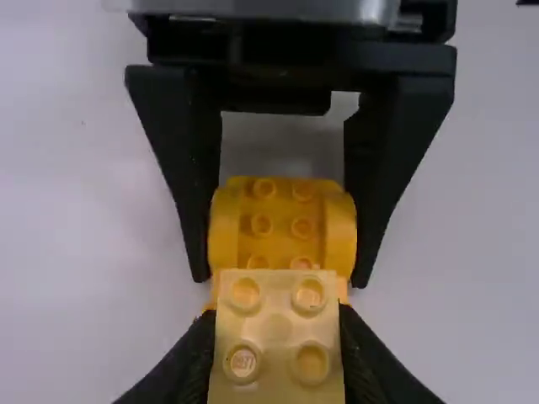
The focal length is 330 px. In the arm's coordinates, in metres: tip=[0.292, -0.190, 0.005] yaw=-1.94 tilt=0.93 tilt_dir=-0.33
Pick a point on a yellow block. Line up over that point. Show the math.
Yellow block: pixel (278, 337)
Going straight down, the gripper lands at: (278, 324)
Offset right in the picture: about 0.000 m
Offset up in the picture: about -0.005 m
Picture right, in the arm's axes = (cos(yaw), sin(yaw)) = (cos(-1.94), sin(-1.94)) = (-0.361, -0.933)
Picture up, in the arm's axes = (-sin(yaw), cos(yaw)) = (0.933, -0.361)
Move = offset right * picture right + offset up * picture up = 0.000 * (-0.361, -0.933) + (-0.005) * (0.933, -0.361) = (-0.005, 0.002) m
Goal = tip + move = (0.292, -0.190) + (-0.005, 0.002) = (0.287, -0.188) m
Length of the move = sqrt((-0.005)^2 + 0.002^2) = 0.005 m
Already lined up (within 0.02 m)? 0.005 < 0.02, so yes
